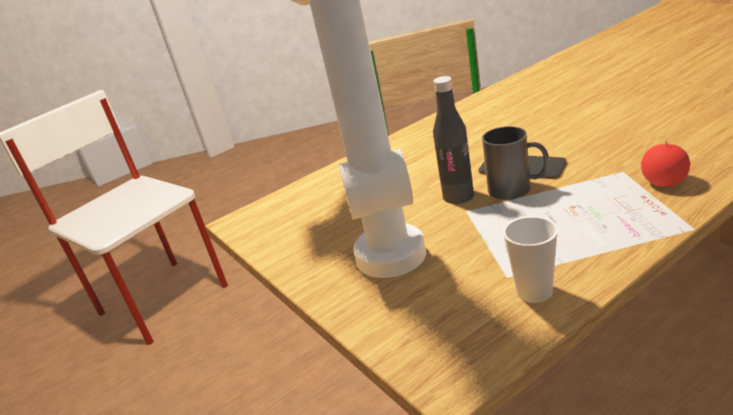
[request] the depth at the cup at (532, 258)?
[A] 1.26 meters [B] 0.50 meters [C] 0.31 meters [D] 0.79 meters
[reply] D
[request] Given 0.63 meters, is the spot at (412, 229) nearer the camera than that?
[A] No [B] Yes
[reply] A
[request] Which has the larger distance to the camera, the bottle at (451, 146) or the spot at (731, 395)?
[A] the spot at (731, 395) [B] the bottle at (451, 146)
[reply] A
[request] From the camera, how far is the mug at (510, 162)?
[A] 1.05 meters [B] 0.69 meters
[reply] A
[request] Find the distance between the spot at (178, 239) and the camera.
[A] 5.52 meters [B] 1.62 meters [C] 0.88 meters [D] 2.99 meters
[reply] D
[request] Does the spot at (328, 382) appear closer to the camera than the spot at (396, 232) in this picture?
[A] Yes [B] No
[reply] B
